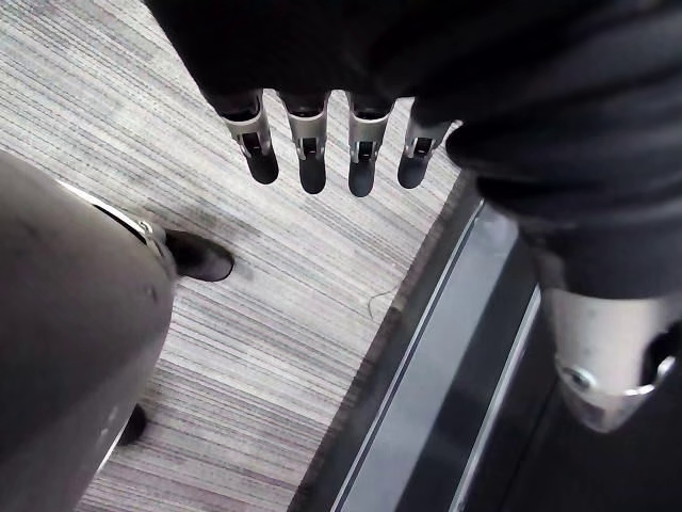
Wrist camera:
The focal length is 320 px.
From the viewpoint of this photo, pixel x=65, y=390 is 10.7 cm away.
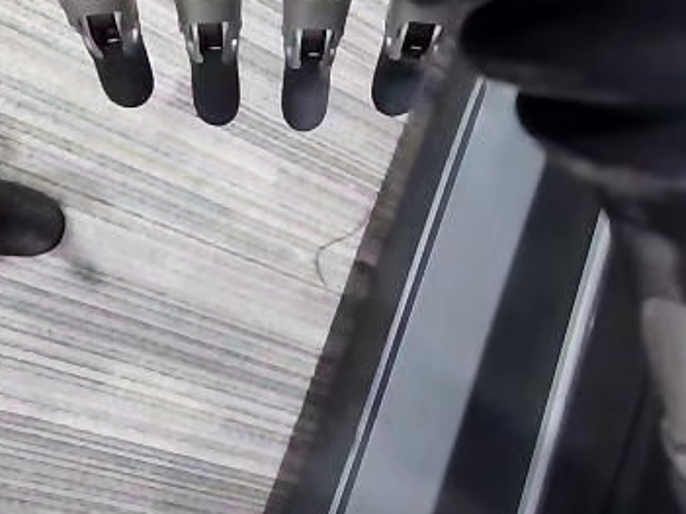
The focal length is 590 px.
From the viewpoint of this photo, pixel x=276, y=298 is 61.9 cm away.
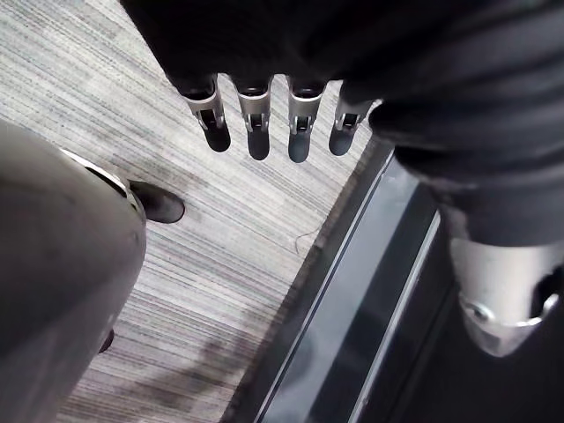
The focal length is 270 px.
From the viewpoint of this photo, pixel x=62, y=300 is 11.2 cm away.
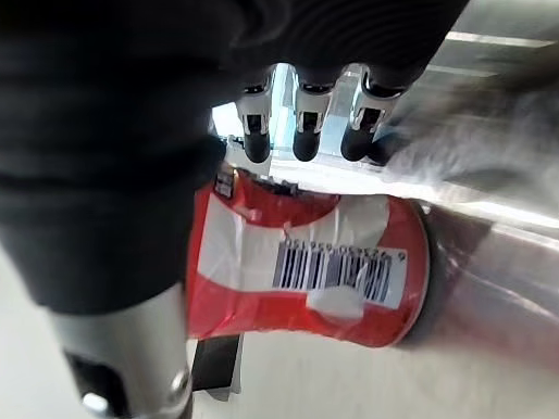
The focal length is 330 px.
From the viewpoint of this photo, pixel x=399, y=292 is 10.7 cm away.
